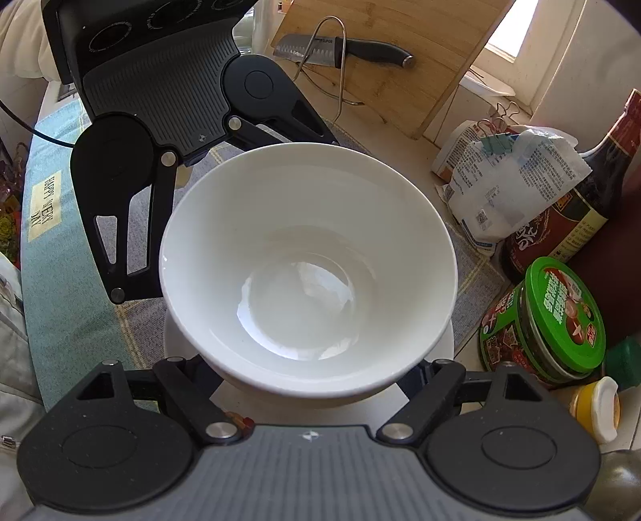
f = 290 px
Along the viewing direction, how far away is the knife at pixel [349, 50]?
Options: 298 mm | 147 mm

298 mm

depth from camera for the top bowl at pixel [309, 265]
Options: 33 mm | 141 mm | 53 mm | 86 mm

141 mm

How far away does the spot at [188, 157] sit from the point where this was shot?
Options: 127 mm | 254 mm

127 mm

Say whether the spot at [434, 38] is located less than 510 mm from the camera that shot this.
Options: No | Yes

Yes

